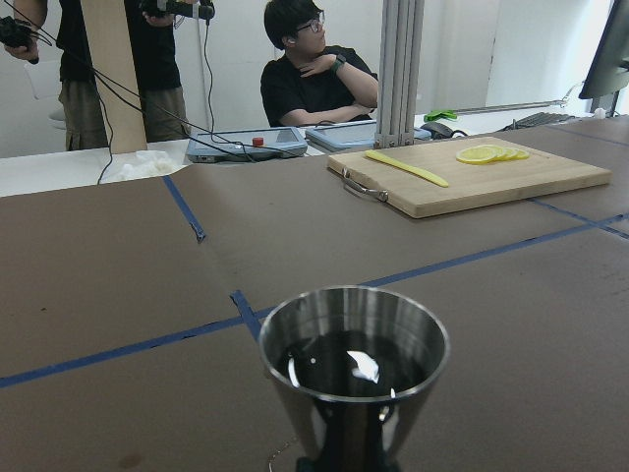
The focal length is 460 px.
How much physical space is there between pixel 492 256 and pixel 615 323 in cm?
12.3

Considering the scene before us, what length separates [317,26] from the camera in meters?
1.760

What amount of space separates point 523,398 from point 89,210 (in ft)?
1.659

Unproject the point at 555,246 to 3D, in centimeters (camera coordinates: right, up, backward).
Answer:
(24.3, -0.8, -46.1)

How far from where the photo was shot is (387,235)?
486 millimetres

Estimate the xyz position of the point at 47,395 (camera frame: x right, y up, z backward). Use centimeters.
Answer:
(-16.4, -9.7, -28.0)

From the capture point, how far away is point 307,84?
1.826 metres

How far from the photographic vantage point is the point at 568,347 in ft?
1.043

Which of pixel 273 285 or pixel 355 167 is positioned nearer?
pixel 273 285

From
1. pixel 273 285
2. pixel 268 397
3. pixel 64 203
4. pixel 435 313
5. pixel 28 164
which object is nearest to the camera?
pixel 268 397

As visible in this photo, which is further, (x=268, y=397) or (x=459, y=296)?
(x=459, y=296)

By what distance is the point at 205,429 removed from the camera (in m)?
0.256

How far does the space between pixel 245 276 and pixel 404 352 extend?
0.228 m

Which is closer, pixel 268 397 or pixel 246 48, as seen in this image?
pixel 268 397

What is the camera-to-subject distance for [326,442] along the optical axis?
0.567 ft

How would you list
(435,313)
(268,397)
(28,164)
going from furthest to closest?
(28,164)
(435,313)
(268,397)

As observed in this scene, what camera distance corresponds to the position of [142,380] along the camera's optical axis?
29.2cm

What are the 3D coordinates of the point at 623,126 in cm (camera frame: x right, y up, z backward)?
(67.1, 24.4, -98.8)

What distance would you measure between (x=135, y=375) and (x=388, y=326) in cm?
17.8

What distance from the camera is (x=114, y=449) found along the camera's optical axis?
0.244 meters

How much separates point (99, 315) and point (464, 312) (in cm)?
28.5

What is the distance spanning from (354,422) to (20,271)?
15.22 inches

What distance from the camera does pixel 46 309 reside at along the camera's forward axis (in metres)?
0.366
